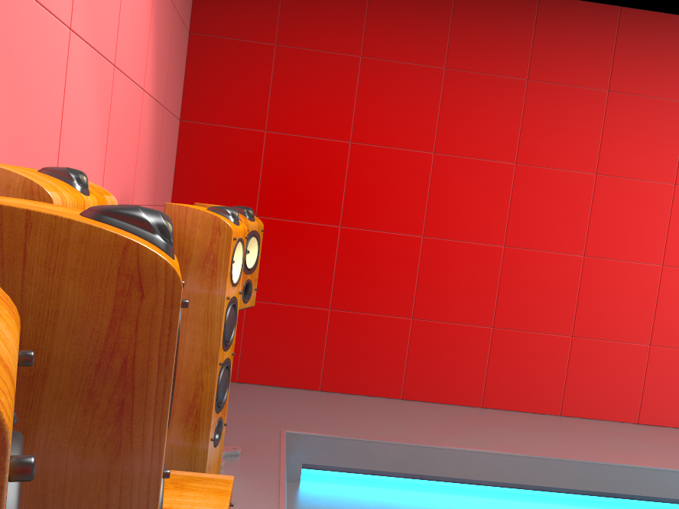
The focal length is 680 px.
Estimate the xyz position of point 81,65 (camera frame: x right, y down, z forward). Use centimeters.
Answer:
(-78, -57, 205)

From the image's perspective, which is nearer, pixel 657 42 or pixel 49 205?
pixel 49 205

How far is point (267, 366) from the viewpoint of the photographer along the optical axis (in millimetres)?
4047

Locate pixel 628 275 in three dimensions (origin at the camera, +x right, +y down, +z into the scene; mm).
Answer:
(1768, 129, 4183)

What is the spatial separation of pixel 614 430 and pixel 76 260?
3.99 metres

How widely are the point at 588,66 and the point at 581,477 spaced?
2.35m

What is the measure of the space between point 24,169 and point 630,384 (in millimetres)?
3869

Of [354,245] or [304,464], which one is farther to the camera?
[354,245]

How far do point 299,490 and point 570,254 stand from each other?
7.10ft

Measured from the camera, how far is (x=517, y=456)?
3370 millimetres

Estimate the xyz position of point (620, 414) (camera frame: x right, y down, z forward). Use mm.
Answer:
(1749, 998, 4241)

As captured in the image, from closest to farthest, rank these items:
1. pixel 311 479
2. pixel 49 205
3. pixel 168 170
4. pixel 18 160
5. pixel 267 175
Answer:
pixel 49 205, pixel 18 160, pixel 311 479, pixel 168 170, pixel 267 175

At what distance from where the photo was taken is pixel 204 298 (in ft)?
7.03

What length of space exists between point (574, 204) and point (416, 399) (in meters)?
1.52

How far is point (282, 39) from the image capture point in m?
3.92

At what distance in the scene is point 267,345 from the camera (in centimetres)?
404

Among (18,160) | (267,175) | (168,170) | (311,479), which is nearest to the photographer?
(18,160)

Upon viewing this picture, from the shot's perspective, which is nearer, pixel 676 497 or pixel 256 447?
pixel 256 447

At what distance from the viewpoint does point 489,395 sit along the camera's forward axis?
417 centimetres

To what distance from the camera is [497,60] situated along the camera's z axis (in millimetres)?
4031

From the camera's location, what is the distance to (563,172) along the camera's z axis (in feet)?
13.5

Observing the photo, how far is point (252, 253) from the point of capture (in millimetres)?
2805

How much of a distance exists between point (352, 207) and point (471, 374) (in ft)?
4.11
